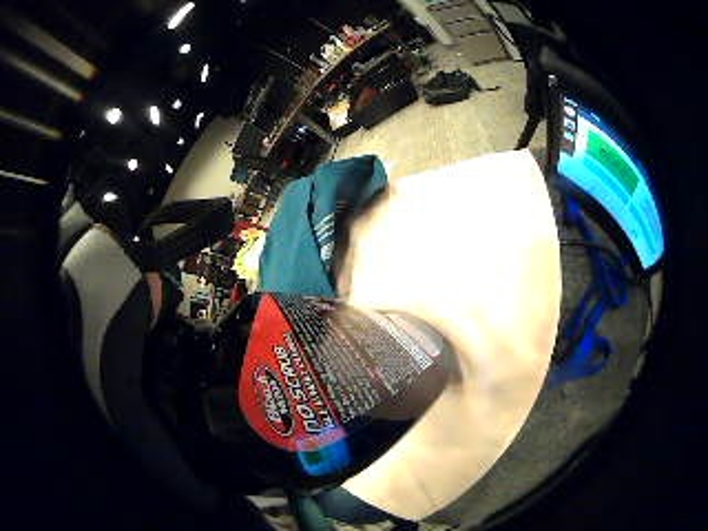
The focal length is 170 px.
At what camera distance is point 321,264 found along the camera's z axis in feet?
0.579

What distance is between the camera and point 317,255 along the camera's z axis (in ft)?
0.584

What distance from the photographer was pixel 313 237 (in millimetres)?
181

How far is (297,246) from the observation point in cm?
19.7

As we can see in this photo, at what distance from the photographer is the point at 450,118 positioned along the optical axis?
75.2cm

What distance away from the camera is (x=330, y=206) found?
0.165 meters
